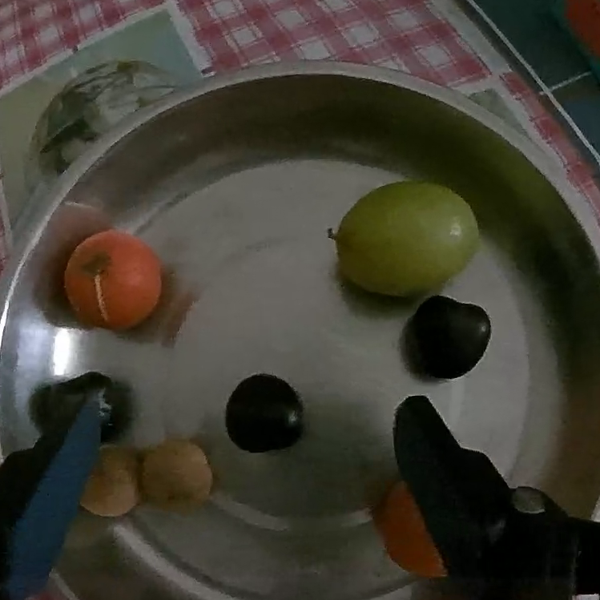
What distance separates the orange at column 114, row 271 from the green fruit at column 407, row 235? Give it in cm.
9.9
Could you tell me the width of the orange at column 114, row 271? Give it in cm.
3.6
